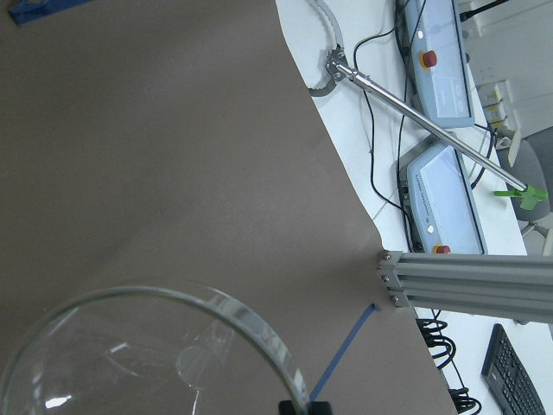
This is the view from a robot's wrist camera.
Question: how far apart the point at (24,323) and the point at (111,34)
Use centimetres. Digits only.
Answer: 20

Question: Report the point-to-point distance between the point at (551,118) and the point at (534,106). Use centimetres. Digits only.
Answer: 10

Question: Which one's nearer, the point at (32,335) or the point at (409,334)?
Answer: point at (32,335)

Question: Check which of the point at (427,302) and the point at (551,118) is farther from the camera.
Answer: point at (551,118)

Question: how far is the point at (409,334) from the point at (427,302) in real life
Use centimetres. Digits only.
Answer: 8

